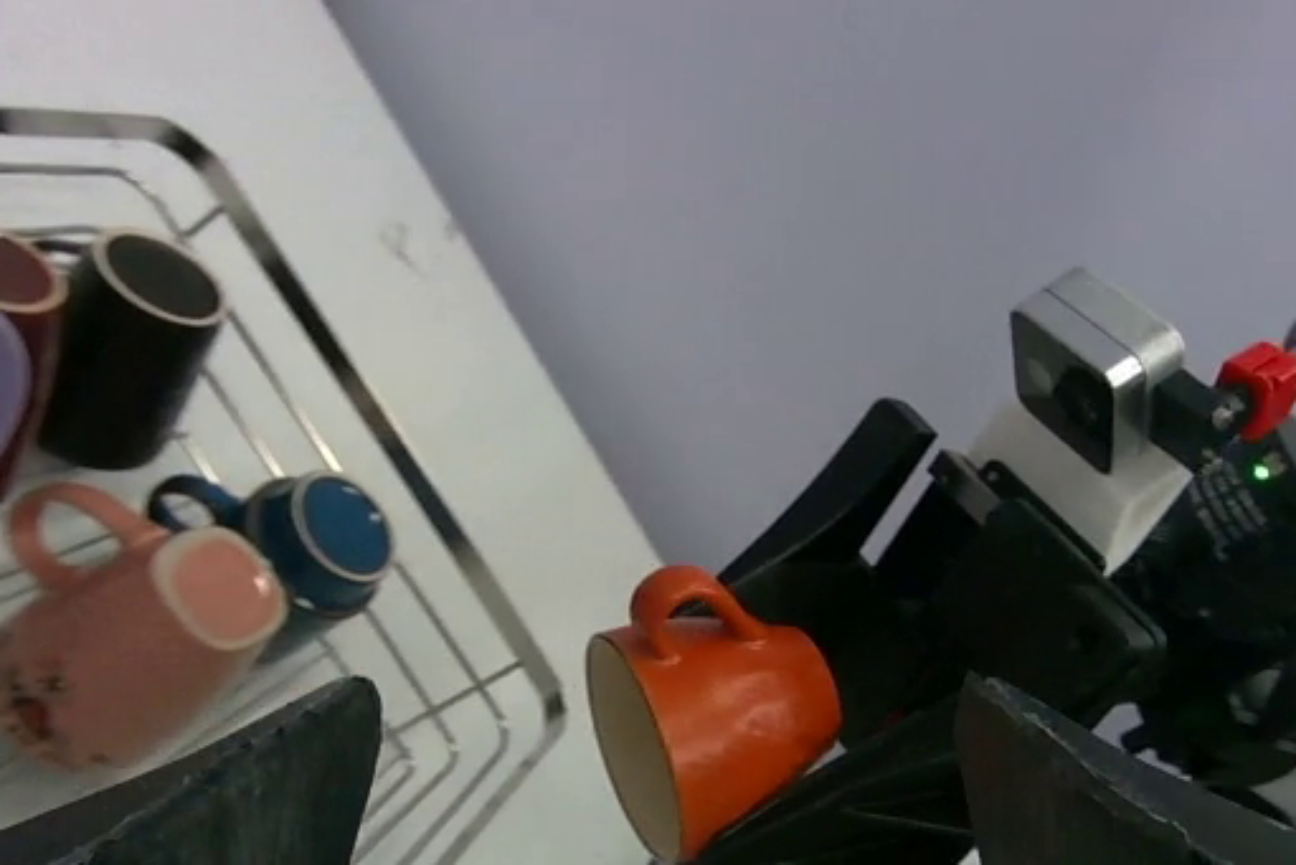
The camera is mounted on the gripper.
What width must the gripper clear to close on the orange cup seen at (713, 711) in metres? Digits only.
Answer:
0.06
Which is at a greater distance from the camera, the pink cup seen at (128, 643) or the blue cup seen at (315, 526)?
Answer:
blue cup
